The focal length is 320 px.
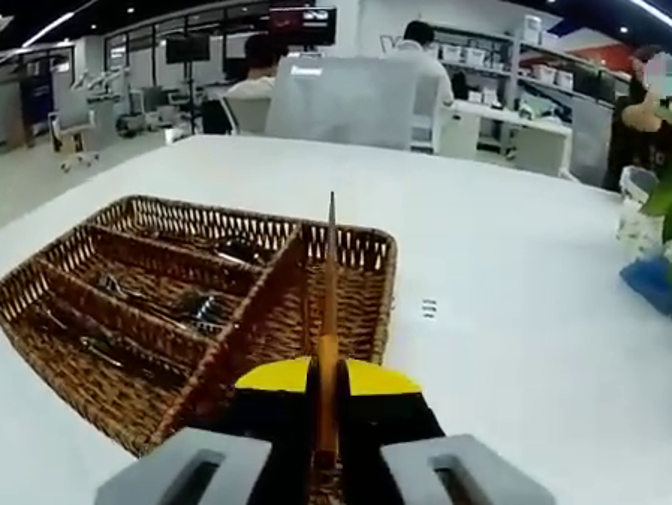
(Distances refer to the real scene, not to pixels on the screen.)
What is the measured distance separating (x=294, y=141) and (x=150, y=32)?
5767mm

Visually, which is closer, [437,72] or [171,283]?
[171,283]

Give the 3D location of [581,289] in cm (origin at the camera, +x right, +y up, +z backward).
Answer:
(31.4, -5.9, -31.3)

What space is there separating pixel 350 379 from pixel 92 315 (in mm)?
261

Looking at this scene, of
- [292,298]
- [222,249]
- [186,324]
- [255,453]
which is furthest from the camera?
[222,249]

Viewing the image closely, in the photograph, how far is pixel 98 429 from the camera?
15.0cm

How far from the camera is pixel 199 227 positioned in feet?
1.155

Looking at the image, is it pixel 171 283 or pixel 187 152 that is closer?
pixel 171 283

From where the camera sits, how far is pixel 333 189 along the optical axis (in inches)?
20.99

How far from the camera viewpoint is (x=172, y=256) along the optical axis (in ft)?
0.906

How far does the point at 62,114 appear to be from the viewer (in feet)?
8.730

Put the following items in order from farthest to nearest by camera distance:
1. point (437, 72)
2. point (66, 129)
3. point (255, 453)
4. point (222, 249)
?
1. point (66, 129)
2. point (437, 72)
3. point (222, 249)
4. point (255, 453)

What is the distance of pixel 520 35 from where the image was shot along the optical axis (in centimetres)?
354.2

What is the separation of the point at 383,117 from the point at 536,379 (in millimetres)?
780

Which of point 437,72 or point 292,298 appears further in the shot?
point 437,72

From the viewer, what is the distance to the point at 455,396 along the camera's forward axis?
211 millimetres

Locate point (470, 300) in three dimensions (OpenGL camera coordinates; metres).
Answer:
(0.139, -0.052, -0.305)

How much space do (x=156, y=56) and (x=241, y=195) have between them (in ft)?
19.080

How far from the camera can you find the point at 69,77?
3.502m

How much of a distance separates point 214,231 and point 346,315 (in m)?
0.186

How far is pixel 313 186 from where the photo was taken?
53.9 cm

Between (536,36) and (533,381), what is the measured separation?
565.8 cm

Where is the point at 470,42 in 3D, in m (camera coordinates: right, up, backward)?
(2.246, 3.305, -3.936)
